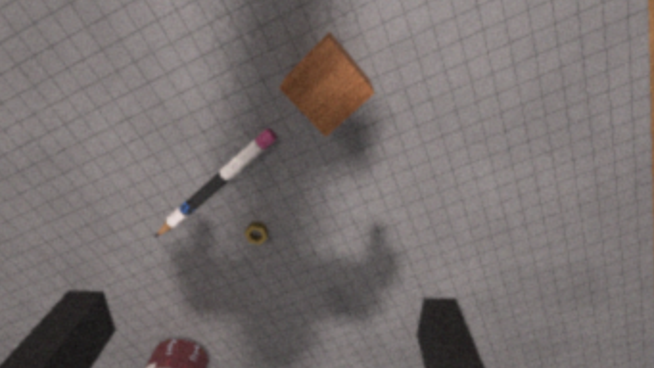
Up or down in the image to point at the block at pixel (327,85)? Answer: As shown by the wrist cam, the gripper reaches the block at pixel (327,85) in aim by moving up.
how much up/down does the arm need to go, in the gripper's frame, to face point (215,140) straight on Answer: The TCP, moving up or down in the tool frame to center on point (215,140), needs to go 1.0 cm up.
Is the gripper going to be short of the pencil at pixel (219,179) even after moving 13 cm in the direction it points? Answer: Yes.
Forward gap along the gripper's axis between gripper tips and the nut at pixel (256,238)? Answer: The nut at pixel (256,238) lies ahead of the gripper tips, along the gripper axis, by 16.6 cm.
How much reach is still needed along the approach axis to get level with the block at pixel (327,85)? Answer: Ignoring sideways offset, the block at pixel (327,85) is ahead of the fingertips along the gripper's pointing direction by 12.8 cm.
